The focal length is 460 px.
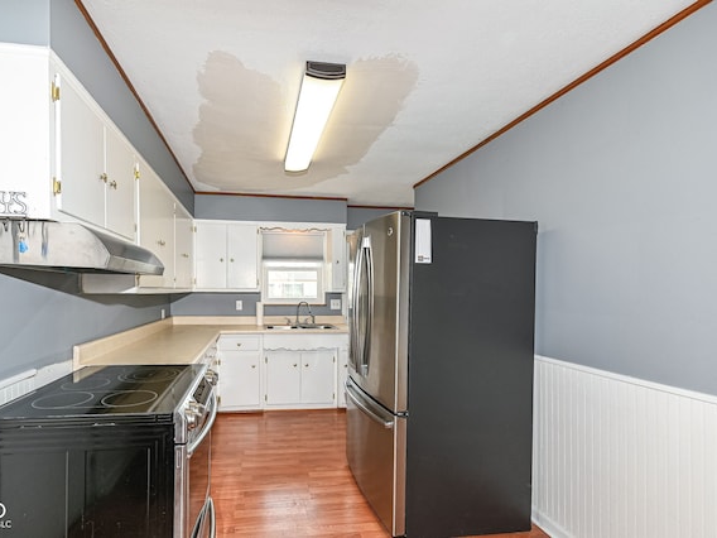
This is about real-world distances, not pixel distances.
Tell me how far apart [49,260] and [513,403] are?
2.34 metres

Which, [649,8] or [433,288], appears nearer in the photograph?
[649,8]

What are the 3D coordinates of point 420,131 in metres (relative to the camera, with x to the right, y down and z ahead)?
(0.45, -0.98, 3.29)

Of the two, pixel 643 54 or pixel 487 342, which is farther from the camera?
pixel 487 342

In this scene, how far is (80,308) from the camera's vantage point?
250 cm

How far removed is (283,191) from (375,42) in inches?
131

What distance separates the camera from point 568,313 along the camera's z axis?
2529 millimetres

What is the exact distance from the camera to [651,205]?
6.62ft

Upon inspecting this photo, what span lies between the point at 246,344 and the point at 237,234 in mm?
1300

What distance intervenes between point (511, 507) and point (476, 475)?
293 millimetres

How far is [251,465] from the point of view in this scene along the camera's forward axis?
355 centimetres

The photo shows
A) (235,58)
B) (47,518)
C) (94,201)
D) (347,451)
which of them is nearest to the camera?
(47,518)

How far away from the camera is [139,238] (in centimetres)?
264

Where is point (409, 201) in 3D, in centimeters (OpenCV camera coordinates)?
(66, -87, 594)

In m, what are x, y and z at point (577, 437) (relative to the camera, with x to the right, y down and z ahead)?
(1.12, 0.86, 2.36)

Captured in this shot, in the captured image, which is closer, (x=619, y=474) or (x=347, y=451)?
(x=619, y=474)

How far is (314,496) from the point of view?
3036 millimetres

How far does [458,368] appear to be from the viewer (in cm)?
254

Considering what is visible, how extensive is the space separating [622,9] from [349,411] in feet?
9.50

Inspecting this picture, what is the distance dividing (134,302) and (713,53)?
152 inches

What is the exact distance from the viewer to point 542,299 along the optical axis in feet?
9.03

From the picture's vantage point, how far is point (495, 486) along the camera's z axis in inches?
102

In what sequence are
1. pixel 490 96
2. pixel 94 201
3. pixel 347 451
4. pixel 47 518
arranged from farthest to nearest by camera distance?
pixel 347 451 > pixel 490 96 > pixel 94 201 > pixel 47 518
